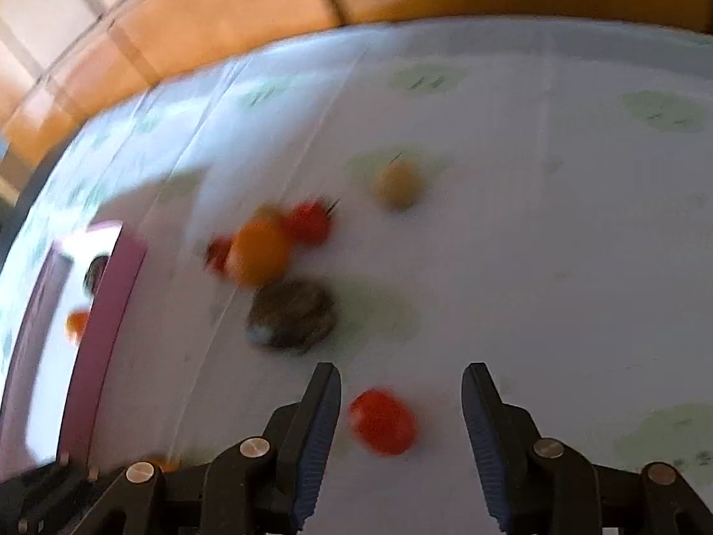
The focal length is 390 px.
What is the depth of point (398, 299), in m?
0.201
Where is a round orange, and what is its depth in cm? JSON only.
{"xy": [261, 247], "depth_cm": 20.4}
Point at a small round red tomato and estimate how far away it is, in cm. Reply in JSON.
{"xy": [381, 420], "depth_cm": 15.5}
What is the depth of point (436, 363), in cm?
18.0
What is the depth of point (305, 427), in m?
0.084
